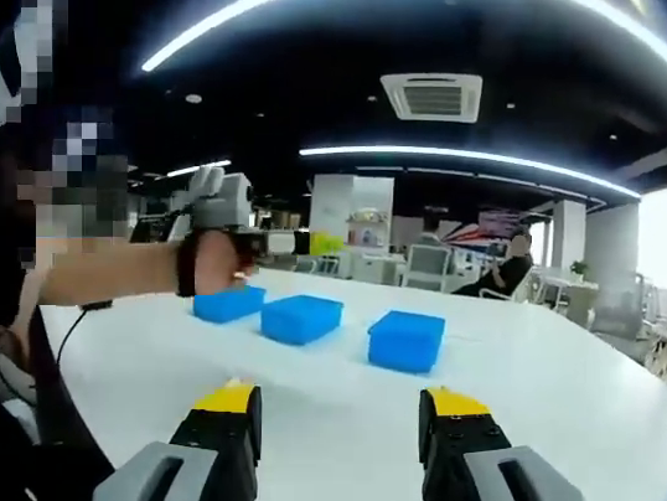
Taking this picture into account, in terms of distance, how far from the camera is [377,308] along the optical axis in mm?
768

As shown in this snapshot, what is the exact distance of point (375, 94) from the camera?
2485 mm

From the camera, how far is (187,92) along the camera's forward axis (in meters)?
2.415

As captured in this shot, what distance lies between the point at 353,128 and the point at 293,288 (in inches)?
119.41

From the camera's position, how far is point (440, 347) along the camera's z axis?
46.9 centimetres

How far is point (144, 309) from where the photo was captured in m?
0.508

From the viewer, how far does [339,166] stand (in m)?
4.771

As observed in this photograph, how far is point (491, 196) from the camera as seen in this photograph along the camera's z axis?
4.521 m

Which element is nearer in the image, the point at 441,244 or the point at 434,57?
the point at 434,57

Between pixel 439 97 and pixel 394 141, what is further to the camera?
pixel 394 141

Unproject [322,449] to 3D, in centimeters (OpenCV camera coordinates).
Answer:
(-1.1, 18.7, 19.5)

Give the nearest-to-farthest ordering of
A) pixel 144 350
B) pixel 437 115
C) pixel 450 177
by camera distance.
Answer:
pixel 144 350, pixel 437 115, pixel 450 177

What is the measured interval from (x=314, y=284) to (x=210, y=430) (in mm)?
1027

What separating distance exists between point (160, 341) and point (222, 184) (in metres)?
0.309

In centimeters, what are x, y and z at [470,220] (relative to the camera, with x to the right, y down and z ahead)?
(266.8, -62.8, 459.9)

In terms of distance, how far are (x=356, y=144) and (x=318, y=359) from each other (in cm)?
391.3

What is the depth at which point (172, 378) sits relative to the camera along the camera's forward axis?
0.269 m
